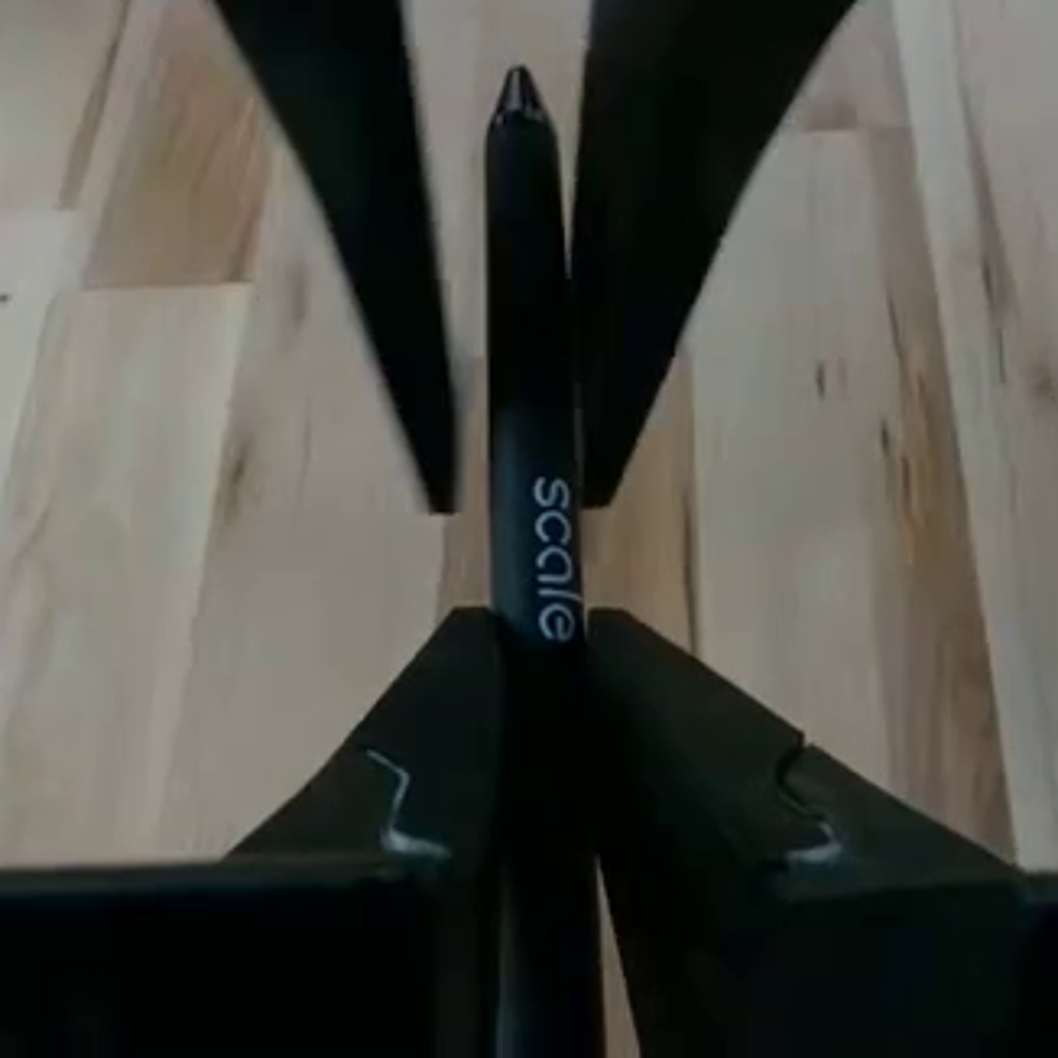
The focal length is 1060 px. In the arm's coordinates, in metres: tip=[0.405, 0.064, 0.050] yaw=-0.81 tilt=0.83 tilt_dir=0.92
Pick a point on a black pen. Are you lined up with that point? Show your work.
Black pen: at (517, 378)
Spot straight below the gripper: (610, 784)
Error right in the picture ~ -0.003 m
Error up in the picture ~ 0.026 m
Picture right, in the arm's axes = (cos(yaw), sin(yaw)) = (cos(-0.81), sin(-0.81)) = (0.689, -0.724)
Picture up, in the arm's axes = (-sin(yaw), cos(yaw)) = (0.724, 0.689)
Move = error right * picture right + error up * picture up = -0.003 * (0.689, -0.724) + 0.026 * (0.724, 0.689) = (0.017, 0.020) m
New position = tip + move = (0.405, 0.064) + (0.017, 0.020) = (0.422, 0.084) m
Length of the move = sqrt(0.017**2 + 0.020**2) = 0.026 m
Lined up (within 0.02 m)? 0.026 >= 0.02, so no
